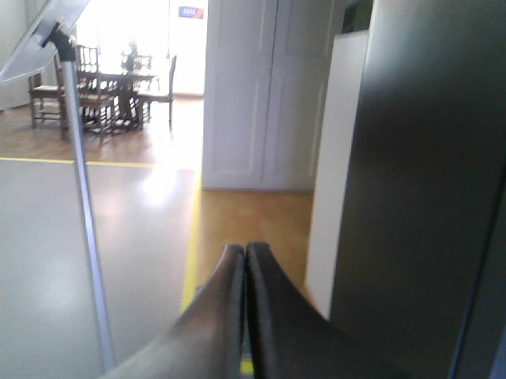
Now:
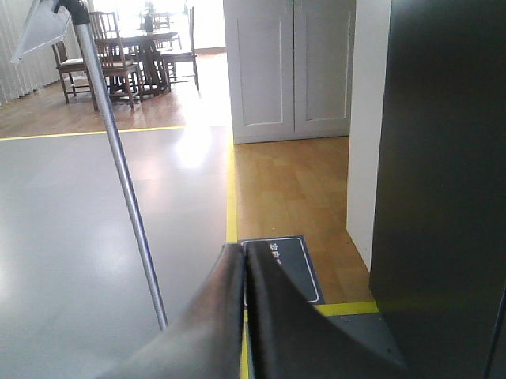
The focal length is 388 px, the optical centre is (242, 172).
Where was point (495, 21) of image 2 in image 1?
[454, 109]
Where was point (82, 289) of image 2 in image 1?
[22, 326]
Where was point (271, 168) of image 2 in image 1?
[235, 217]
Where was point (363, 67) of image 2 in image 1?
[333, 132]
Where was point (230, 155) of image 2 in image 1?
[196, 200]
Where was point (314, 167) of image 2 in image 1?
[277, 220]
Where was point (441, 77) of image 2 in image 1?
[404, 151]
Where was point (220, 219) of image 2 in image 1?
[179, 263]
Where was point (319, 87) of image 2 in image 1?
[289, 144]
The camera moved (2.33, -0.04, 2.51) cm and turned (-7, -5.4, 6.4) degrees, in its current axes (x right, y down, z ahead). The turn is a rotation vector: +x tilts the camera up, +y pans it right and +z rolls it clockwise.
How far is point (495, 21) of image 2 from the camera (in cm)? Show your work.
In image 1: (454, 109)
Lens distortion: small
With the camera's turn undone = (454, 109) rotated by (7, 5.4, -6.4) degrees = (500, 26)
Disparity in x = 500 - 495 = 5 px, too small to triangulate
Estimated depth ≈ 60.9 cm
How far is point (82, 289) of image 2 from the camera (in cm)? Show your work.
In image 1: (22, 326)
Lens distortion: small
With the camera's turn undone = (22, 326) rotated by (7, 5.4, -6.4) degrees = (90, 287)
Disparity in x = 90 - 82 = 8 px, too small to triangulate
Estimated depth ≈ 153.6 cm
